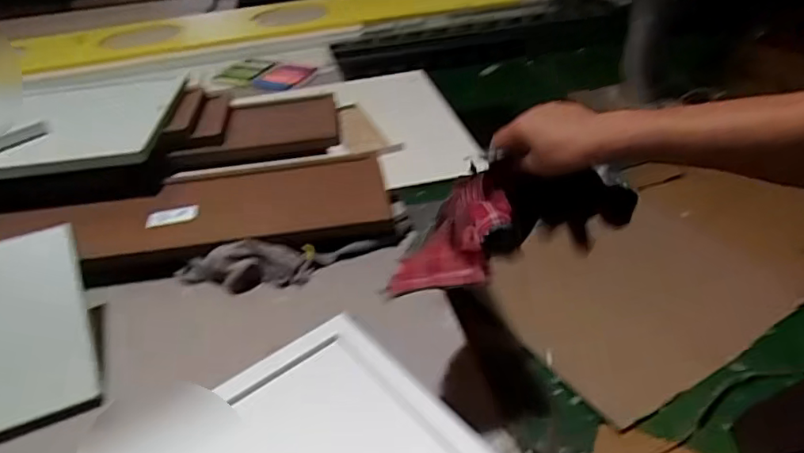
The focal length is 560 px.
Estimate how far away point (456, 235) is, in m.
0.547
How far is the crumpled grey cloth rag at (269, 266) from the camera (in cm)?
89.9
